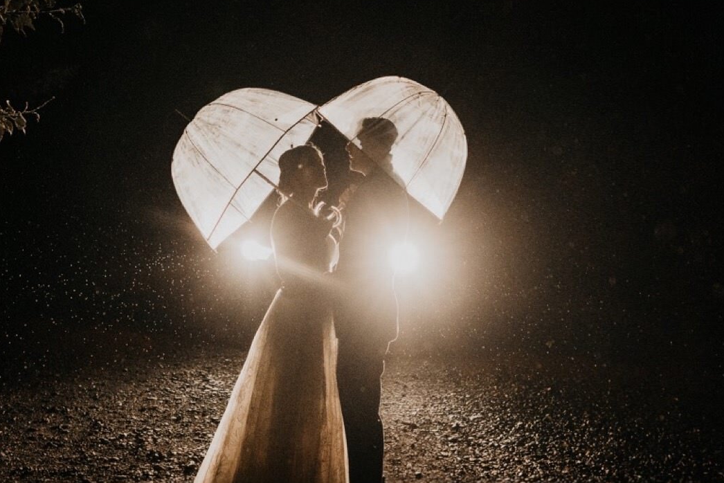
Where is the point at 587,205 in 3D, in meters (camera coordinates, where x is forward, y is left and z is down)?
(7.17, -2.74, -0.47)

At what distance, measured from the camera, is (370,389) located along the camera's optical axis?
3381mm

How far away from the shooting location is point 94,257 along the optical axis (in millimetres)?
6894

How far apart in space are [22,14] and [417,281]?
489 centimetres

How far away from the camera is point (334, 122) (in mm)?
3620

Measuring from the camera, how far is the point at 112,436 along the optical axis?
163 inches

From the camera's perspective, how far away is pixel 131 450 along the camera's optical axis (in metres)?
3.99

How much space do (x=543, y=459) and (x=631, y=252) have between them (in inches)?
142

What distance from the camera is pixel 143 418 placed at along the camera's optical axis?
14.5 feet

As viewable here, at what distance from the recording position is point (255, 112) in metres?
3.33

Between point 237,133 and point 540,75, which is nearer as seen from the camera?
point 237,133

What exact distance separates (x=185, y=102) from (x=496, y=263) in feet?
15.9

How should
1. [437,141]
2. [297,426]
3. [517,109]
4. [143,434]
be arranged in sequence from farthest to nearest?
[517,109]
[143,434]
[437,141]
[297,426]

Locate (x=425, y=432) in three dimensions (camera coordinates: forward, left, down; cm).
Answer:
(441, -45, 138)

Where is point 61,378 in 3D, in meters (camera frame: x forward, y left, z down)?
(4.89, 2.59, 1.16)

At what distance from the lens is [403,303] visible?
6.59 metres

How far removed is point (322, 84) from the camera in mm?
8156

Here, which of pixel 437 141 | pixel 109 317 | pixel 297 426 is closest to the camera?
pixel 297 426

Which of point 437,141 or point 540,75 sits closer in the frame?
point 437,141

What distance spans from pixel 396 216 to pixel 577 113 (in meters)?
5.36

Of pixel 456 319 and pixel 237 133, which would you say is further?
pixel 456 319

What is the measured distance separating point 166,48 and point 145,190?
7.48 ft

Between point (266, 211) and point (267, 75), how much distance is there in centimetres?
529
